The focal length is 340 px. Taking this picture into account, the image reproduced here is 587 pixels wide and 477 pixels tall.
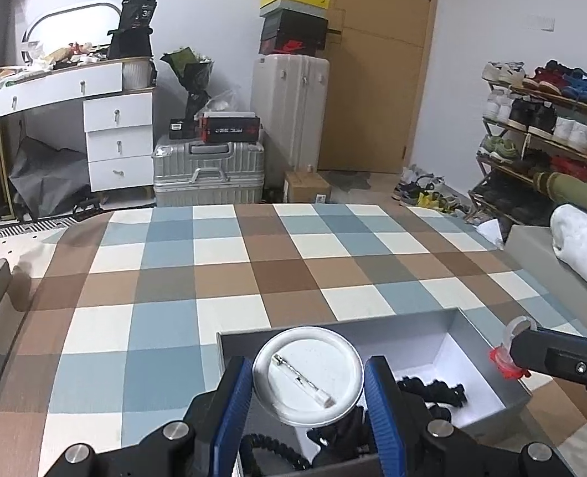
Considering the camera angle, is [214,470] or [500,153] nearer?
[214,470]

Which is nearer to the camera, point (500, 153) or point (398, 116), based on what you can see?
point (500, 153)

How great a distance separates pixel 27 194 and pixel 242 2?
1.547 meters

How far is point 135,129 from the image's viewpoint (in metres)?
1.426

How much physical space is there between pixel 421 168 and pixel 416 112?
16.95 inches

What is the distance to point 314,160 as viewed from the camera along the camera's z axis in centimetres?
172.4

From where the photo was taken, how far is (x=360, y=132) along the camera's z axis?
2255mm

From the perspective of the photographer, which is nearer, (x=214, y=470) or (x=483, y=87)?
(x=214, y=470)

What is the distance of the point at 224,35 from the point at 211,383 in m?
1.964

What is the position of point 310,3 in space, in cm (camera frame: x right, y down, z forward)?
(6.9, -119.7, 142.2)

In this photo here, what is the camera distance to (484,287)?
1.293 feet

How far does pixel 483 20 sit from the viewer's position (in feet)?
5.098

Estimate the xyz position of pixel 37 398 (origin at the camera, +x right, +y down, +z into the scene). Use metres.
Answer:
(-0.201, 0.113, 0.186)

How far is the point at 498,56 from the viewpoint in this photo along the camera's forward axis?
1.519m

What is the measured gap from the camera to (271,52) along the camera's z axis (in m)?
1.568

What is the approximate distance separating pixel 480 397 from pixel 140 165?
1653 millimetres

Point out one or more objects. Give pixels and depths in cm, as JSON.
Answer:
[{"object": "round white pin badge", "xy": [308, 374], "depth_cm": 12.2}, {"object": "open grey box", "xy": [468, 333], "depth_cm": 22.5}, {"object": "shoe rack", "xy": [546, 125], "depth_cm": 109.2}, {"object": "dresser", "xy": [119, 136], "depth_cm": 141.5}]

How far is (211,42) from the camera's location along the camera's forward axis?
1679 millimetres
